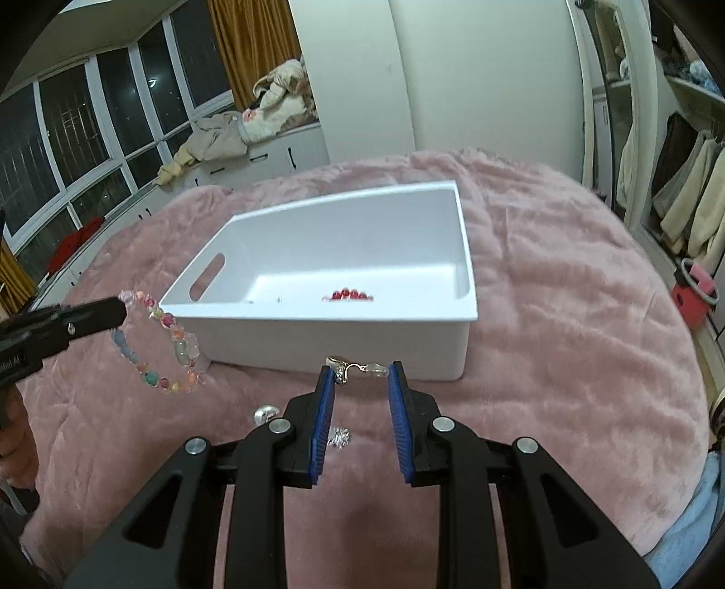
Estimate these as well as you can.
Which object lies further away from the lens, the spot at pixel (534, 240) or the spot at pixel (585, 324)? spot at pixel (534, 240)
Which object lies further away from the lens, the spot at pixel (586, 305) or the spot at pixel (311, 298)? spot at pixel (311, 298)
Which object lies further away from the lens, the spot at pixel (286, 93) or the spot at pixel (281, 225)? spot at pixel (286, 93)
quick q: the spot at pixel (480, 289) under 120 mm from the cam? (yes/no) No.
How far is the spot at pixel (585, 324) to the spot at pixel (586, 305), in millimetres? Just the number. 29
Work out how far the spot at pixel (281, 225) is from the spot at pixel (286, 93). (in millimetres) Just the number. 1342
